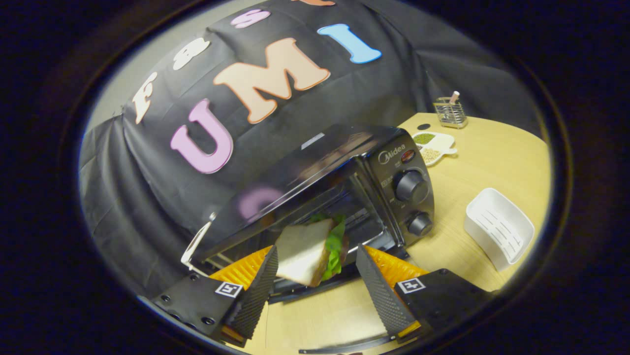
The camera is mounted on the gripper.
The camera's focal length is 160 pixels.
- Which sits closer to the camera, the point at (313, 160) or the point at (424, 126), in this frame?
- the point at (313, 160)
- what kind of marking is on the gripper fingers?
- Each finger has a small black-and-white square tag on it.
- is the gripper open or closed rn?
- It's open, with a clear gap between the two fingers.
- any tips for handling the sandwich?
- Grip it gently and keep it level so the bread doesn't get crushed and the filling doesn't fall out.
